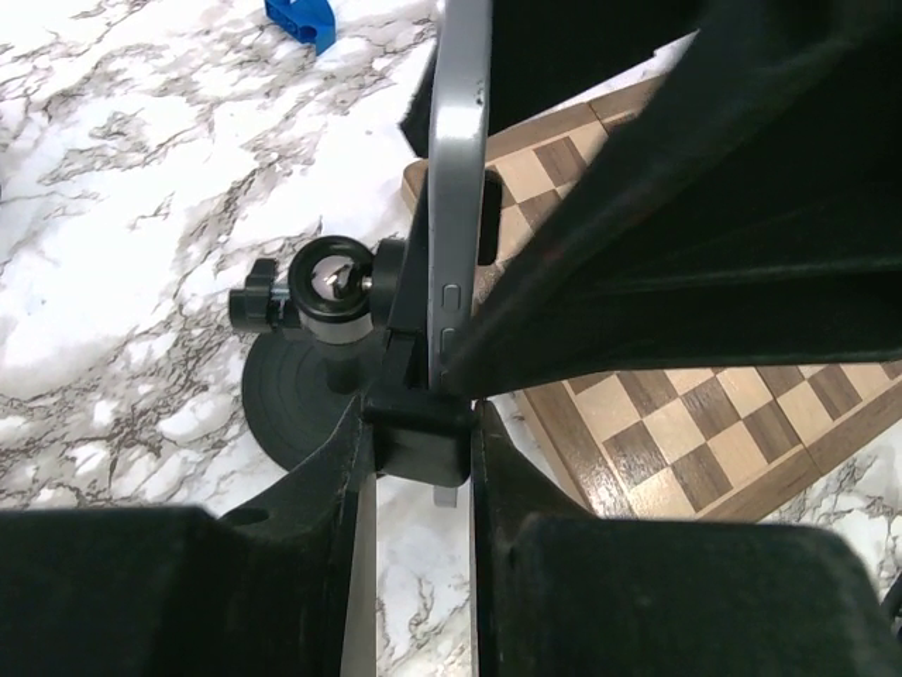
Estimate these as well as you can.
Which of the image's two halves, left or right, should you print if you want the part of the chessboard near (x=677, y=409) in the print?
Answer:
right
In an unaltered print of this photo, which half, right or left, should you tell a friend to check for the part of the chessboard near (x=677, y=409)?
Answer:
right
